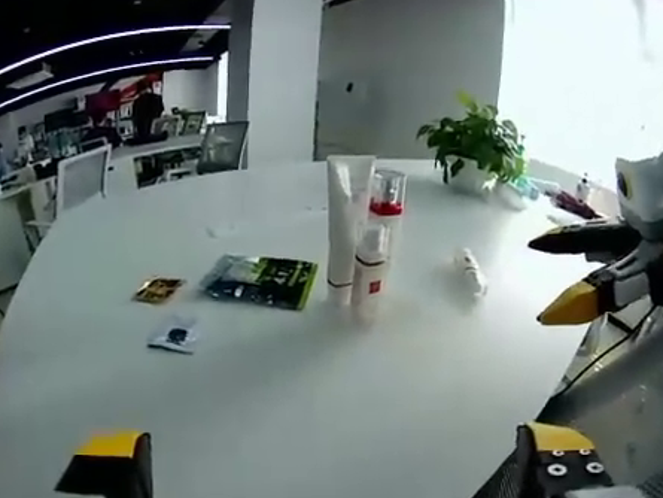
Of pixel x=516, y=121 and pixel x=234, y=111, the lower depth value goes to pixel x=516, y=121.
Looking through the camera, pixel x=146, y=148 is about 2.27m away.
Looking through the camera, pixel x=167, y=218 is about 0.68m away.
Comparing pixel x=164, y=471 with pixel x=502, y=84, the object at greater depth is pixel x=502, y=84.
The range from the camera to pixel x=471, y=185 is 1.00m.
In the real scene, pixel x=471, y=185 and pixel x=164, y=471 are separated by 1.10m, point to point.
